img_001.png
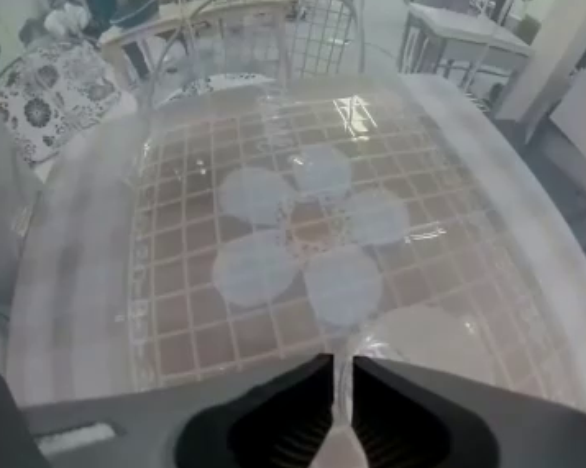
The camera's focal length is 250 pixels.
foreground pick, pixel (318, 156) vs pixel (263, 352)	pixel (263, 352)
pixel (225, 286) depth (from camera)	190 mm
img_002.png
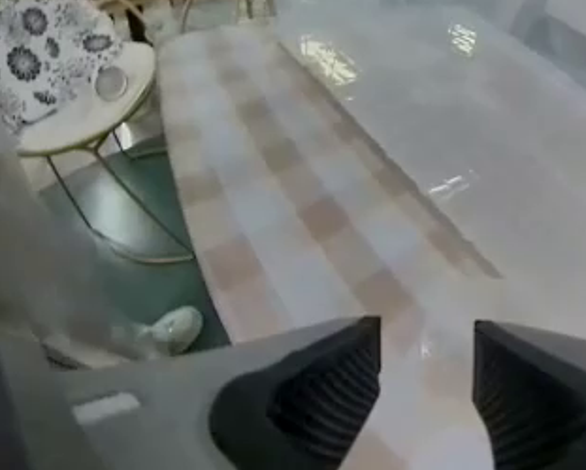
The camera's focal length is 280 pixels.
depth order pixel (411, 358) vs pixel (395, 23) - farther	pixel (395, 23)
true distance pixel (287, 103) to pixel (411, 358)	255 mm
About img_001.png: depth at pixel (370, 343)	159 mm
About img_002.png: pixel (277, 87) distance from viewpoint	295 mm
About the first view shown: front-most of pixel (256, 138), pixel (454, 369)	pixel (454, 369)
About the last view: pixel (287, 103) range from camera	282 mm
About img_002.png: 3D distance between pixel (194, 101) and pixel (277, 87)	88 mm
